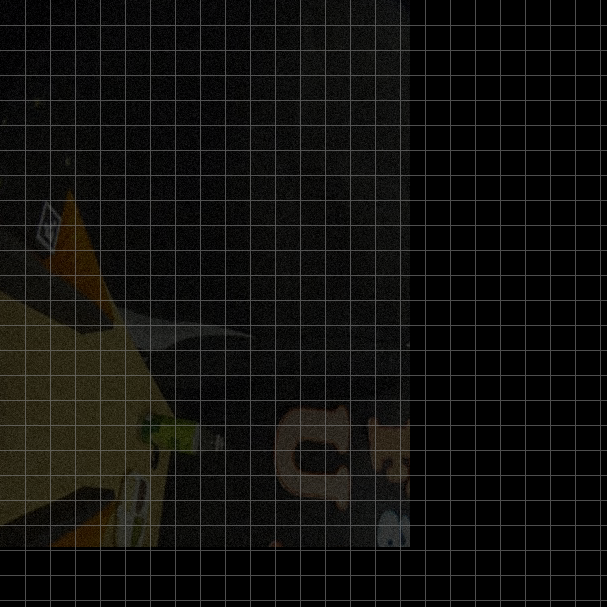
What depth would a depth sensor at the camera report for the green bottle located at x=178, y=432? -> 52.7 cm, roughly.
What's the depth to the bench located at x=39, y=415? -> 28.9 cm, roughly.
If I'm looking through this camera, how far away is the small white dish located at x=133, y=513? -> Around 47.7 cm.
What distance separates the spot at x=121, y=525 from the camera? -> Estimated at 42.1 cm.
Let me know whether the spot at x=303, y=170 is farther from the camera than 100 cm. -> nope
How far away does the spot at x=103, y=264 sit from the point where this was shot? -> 103.4 cm, roughly.
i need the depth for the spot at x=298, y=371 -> Its depth is about 104.5 cm.
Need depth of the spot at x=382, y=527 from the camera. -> About 58.1 cm.
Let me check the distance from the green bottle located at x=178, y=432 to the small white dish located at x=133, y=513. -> Best guess: 20.4 cm.
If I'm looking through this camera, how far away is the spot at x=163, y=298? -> About 110.3 cm from the camera.
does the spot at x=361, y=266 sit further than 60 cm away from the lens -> yep
